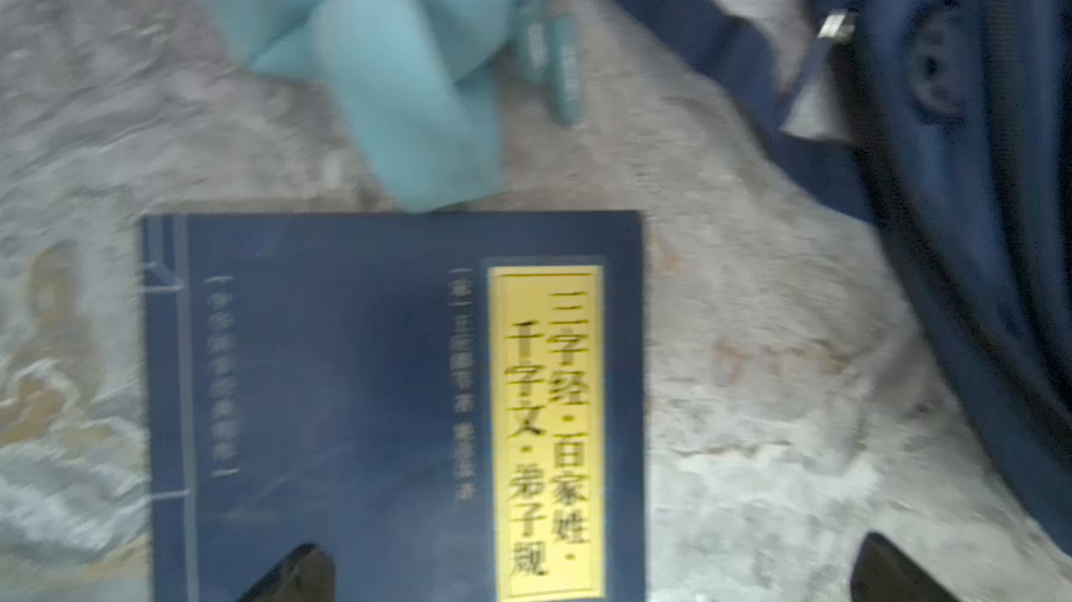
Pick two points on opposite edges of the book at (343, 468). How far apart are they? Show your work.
True span: about 13.1 cm
Edges: (150, 470), (643, 466)
Span in pixels = sqrt((643 - 150)^2 + (470 - 466)^2) = 493 px
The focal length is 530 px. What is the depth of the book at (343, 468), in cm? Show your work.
Depth = focal length * true span / span in pixels = 530 * 13.1 / 493 = 14.1 cm
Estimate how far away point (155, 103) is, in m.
0.141
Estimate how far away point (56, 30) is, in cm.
13.4
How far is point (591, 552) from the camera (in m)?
0.158
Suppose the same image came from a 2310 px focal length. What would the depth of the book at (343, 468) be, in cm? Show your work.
Depth = focal length * true span / span in pixels = 2310 * 13.1 / 493 = 61.4 cm
